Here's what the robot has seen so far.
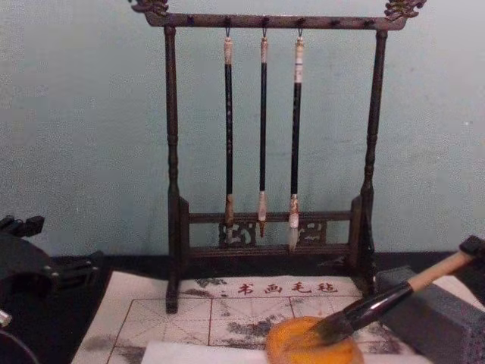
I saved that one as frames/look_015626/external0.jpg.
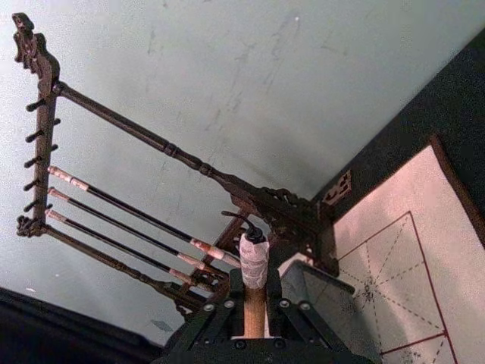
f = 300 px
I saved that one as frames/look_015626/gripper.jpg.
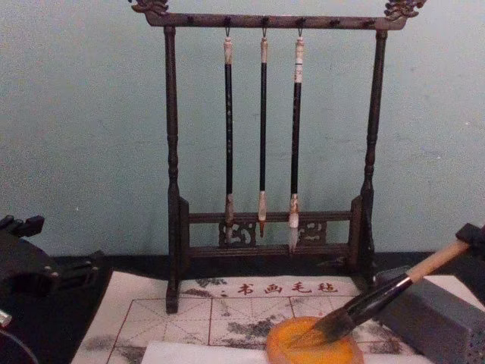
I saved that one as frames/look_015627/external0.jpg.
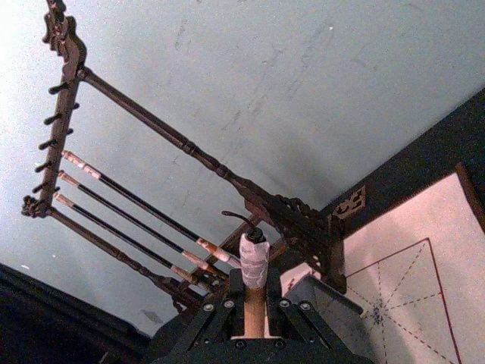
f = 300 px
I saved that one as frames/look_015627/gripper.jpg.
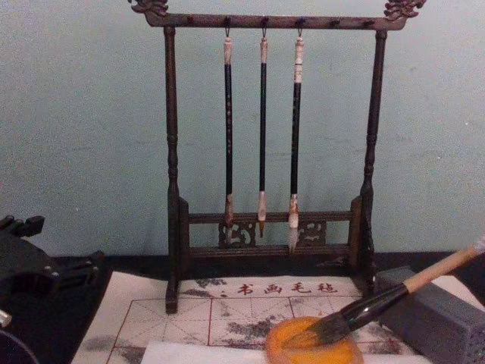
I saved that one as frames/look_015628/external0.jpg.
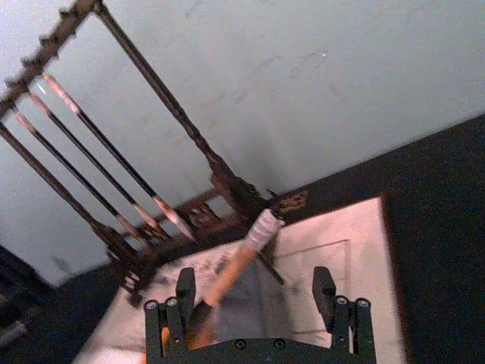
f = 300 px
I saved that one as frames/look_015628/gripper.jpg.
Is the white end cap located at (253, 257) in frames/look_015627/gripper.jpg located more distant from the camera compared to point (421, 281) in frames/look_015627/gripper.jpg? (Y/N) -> N.
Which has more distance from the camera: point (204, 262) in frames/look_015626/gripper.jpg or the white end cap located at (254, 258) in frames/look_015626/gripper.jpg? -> Point (204, 262) in frames/look_015626/gripper.jpg is further.
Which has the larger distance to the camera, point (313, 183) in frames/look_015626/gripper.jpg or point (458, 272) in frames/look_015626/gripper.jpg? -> Looks like point (313, 183) in frames/look_015626/gripper.jpg.
